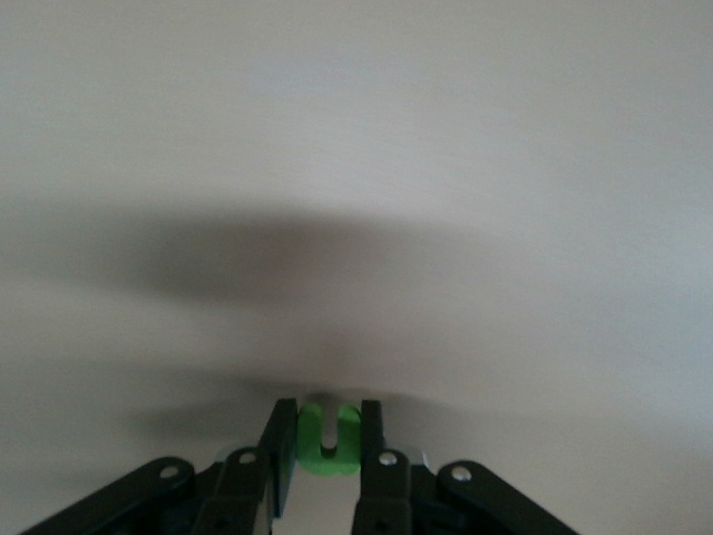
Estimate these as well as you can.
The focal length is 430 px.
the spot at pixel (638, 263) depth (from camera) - 7 inches.
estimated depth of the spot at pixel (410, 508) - 4 inches.
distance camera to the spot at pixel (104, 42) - 6 inches.
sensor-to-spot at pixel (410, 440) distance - 7 inches.
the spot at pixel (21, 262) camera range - 6 inches.
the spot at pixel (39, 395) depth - 6 inches.
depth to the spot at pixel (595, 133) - 6 inches.
